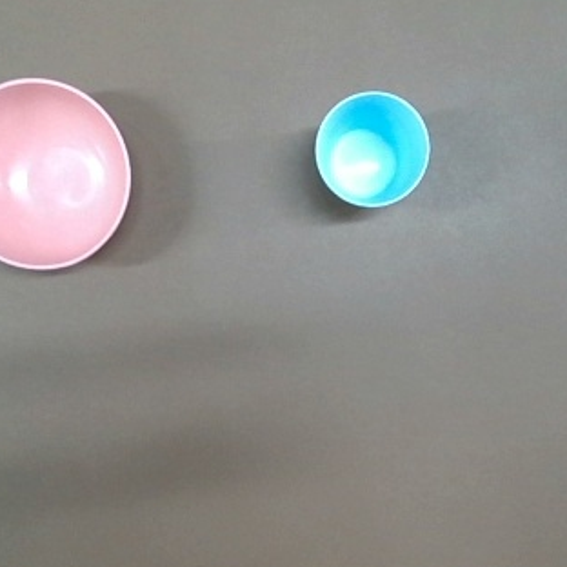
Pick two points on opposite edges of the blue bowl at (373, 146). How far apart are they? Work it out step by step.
Actual size ≈ 8.4 cm
Opposite edges: (372, 91), (372, 206)
Size in the image = 206 - 91 = 115 px
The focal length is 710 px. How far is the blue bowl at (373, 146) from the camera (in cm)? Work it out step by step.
Depth = focal length × actual size / size in the image = 710 × 8.4 / 115 = 51.9 cm
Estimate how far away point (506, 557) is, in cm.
58.9
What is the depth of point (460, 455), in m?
0.58
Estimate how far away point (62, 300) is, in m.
0.56
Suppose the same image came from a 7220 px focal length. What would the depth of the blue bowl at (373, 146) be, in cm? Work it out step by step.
Depth = focal length × actual size / size in the image = 7220 × 8.4 / 115 = 527.4 cm
